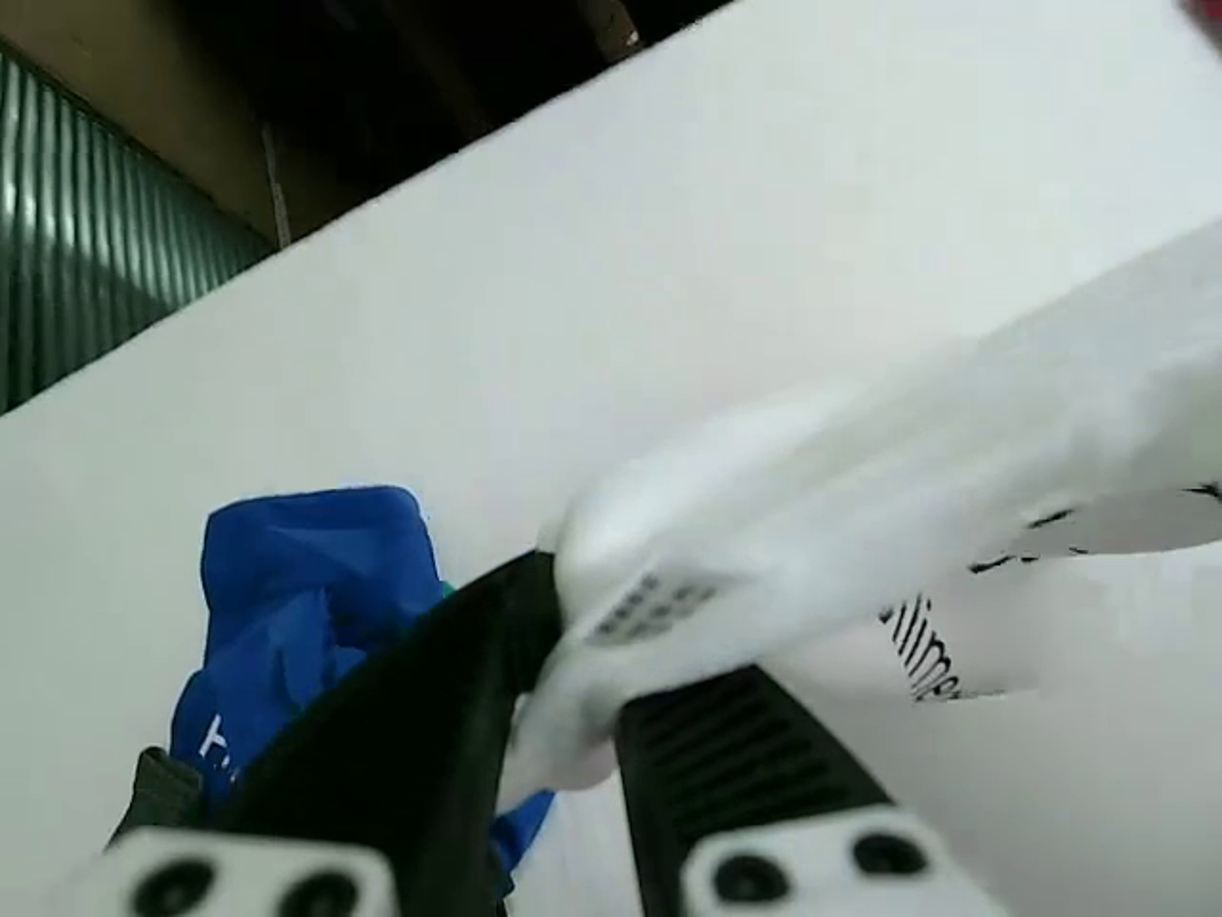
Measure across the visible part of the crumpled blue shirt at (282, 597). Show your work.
True span: about 13.6 cm
Opposite edges: (186, 686), (400, 489)
Span in the image = sqrt((400 - 186)^2 + (686 - 489)^2) = 291 px
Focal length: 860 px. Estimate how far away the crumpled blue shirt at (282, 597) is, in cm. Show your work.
Distance = focal length * true span / span in the image = 860 * 13.6 / 291 = 40.2 cm
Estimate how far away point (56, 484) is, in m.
0.53
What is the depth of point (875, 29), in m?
0.44
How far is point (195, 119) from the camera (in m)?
1.28
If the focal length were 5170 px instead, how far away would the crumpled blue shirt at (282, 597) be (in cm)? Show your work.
Distance = focal length * true span / span in the image = 5170 * 13.6 / 291 = 241.6 cm
